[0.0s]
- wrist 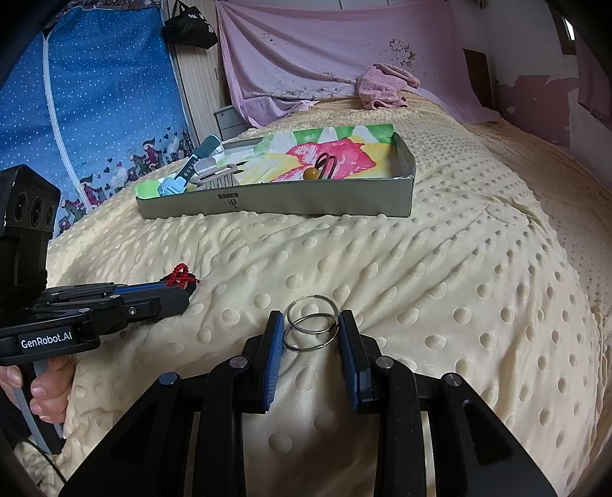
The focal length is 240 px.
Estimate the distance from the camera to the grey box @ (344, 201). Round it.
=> Roughly 19 centimetres.
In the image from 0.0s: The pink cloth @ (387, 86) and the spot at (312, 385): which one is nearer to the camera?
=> The spot at (312, 385).
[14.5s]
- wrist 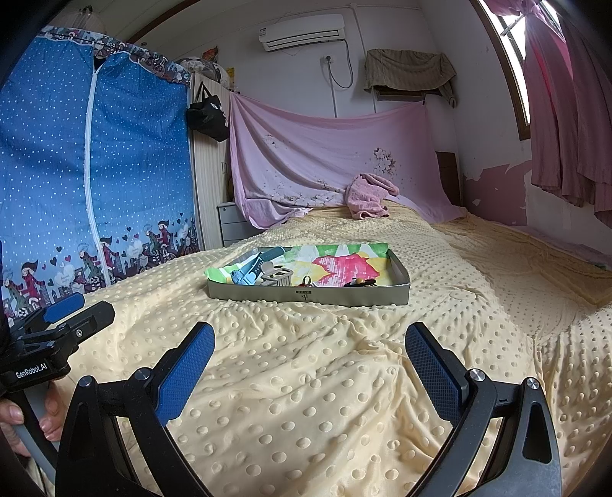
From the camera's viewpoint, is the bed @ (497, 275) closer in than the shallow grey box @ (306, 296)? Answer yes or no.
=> No.
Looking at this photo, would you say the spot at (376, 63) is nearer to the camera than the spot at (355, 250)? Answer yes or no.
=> No.
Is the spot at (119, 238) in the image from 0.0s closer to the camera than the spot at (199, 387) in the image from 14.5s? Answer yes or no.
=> No.
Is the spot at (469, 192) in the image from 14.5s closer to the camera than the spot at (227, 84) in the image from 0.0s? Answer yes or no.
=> No.
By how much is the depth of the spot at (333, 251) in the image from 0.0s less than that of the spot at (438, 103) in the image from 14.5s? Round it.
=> 132 centimetres.
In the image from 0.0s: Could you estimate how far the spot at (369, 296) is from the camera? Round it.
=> Roughly 12 centimetres.
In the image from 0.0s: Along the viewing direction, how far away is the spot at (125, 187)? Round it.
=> Roughly 39 centimetres.
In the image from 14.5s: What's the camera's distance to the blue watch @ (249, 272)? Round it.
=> Roughly 41 centimetres.
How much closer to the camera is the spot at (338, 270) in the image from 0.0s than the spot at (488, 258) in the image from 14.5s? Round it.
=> 49 centimetres.
